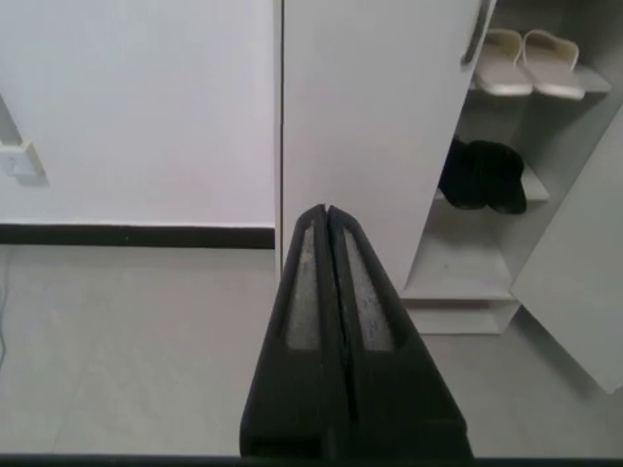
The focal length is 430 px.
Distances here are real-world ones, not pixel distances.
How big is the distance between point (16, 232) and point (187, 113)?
57.0 centimetres

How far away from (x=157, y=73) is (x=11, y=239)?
0.617 m

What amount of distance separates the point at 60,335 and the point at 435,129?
838mm

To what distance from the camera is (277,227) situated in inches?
26.66

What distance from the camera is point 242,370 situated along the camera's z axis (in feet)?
2.797

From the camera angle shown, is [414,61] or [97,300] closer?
[414,61]

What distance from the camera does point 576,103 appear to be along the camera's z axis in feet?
2.267

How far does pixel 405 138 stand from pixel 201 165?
488 mm

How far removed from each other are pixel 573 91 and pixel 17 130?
0.965m

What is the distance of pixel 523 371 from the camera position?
90.1cm

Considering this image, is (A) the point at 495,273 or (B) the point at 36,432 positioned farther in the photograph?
(A) the point at 495,273

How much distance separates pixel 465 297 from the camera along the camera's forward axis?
85.0 centimetres

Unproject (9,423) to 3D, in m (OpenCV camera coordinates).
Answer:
(-0.553, 0.349, 0.746)

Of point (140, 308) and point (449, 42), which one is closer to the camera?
point (449, 42)

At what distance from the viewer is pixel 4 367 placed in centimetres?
81.8

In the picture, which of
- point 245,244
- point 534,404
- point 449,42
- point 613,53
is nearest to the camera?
point 449,42

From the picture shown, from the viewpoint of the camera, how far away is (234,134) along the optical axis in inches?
33.87

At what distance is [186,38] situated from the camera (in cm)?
72.6

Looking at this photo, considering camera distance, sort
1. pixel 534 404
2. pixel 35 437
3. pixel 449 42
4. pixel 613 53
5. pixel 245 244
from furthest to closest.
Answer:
1. pixel 245 244
2. pixel 534 404
3. pixel 35 437
4. pixel 613 53
5. pixel 449 42

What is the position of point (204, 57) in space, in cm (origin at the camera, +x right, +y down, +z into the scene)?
(-19.0, -31.2, 75.0)

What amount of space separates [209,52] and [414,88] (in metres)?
0.398

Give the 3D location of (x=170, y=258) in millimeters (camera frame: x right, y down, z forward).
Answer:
(-350, 62, 1042)

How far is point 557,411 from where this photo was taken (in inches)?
33.25
